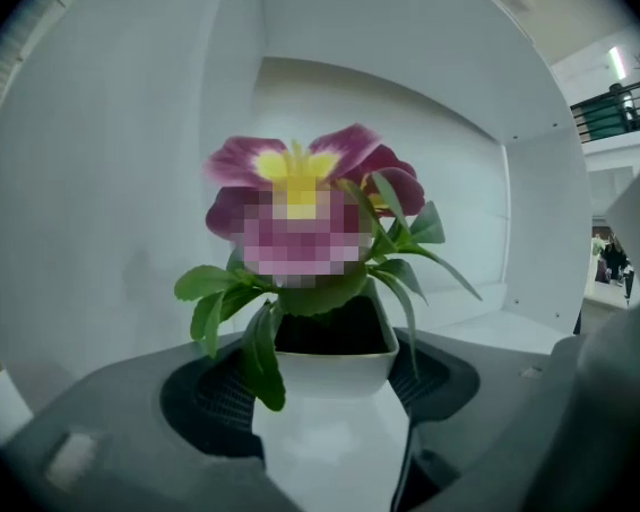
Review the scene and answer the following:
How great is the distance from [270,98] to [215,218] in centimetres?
34.1

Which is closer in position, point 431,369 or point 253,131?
point 431,369

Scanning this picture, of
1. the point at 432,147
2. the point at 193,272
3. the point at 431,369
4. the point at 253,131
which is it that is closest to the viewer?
the point at 431,369

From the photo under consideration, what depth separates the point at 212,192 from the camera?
10.95 inches

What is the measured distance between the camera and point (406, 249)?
0.242 ft

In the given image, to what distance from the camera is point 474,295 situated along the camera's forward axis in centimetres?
33.2

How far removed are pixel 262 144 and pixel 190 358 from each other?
0.266ft

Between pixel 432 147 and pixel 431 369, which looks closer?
pixel 431 369

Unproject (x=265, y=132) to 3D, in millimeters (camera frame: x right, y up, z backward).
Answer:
(-99, 223, -259)

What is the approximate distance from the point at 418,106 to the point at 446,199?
0.760 ft

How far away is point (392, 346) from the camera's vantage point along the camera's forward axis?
2.43 inches

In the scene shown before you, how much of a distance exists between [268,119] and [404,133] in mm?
276

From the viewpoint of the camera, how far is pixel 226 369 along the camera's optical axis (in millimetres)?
52

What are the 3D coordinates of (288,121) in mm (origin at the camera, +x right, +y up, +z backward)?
(-57, 248, -261)

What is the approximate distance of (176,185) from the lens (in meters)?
0.268

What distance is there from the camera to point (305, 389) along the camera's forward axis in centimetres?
7.2

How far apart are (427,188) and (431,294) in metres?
0.224

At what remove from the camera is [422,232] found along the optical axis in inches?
2.83

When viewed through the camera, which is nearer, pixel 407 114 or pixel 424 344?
pixel 424 344

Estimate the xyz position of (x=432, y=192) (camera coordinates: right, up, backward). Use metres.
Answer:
(0.243, 0.135, -0.315)

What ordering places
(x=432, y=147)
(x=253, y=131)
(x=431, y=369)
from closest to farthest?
(x=431, y=369) < (x=253, y=131) < (x=432, y=147)

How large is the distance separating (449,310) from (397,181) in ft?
1.280

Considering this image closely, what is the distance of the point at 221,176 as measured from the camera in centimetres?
5.5
